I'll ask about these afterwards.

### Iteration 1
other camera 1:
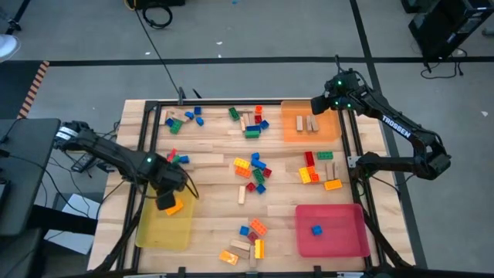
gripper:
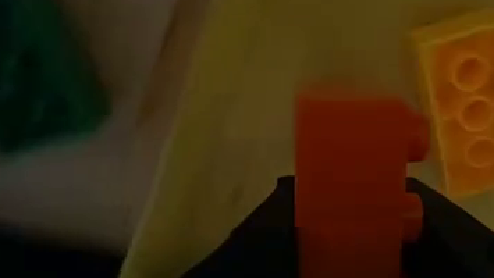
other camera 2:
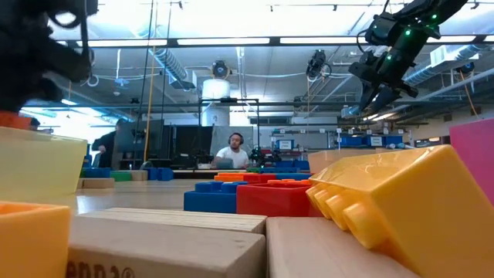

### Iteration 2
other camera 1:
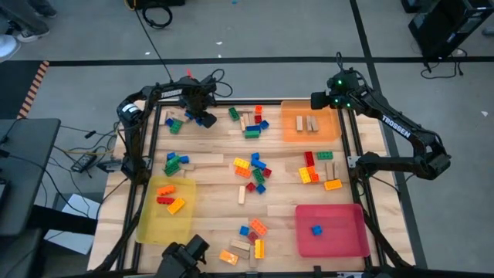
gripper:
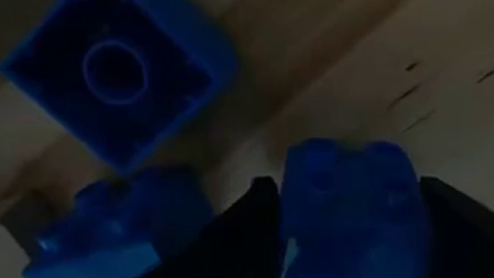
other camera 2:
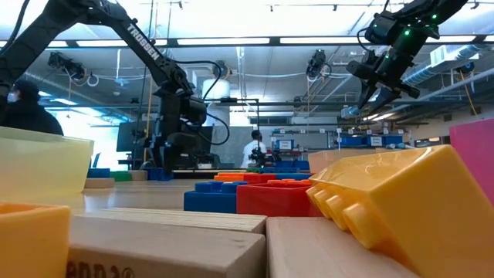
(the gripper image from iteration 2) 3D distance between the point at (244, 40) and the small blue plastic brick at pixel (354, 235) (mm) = 52
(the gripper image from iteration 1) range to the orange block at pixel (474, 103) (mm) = 147
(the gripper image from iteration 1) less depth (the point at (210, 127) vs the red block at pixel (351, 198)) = red block at pixel (351, 198)
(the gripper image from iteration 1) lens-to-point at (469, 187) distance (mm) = 161
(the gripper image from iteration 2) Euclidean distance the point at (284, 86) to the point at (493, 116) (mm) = 53
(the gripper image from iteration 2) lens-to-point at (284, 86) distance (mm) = 111
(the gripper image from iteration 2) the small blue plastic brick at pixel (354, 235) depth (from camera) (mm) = 87
